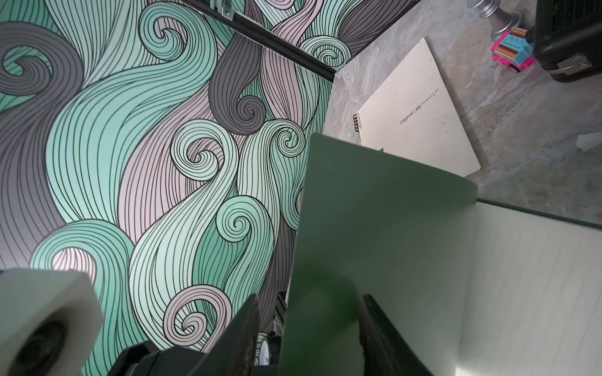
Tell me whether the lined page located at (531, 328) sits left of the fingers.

No.

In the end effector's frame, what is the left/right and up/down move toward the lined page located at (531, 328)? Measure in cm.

The gripper should go 19.9 centimetres to the right and 10.0 centimetres down.

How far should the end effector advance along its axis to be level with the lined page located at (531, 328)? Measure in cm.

Around 5.3 centimetres to go.

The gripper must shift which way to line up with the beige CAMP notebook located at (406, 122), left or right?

Right, judging by the image.

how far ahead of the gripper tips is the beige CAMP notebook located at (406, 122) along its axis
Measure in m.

Looks like 0.317 metres.

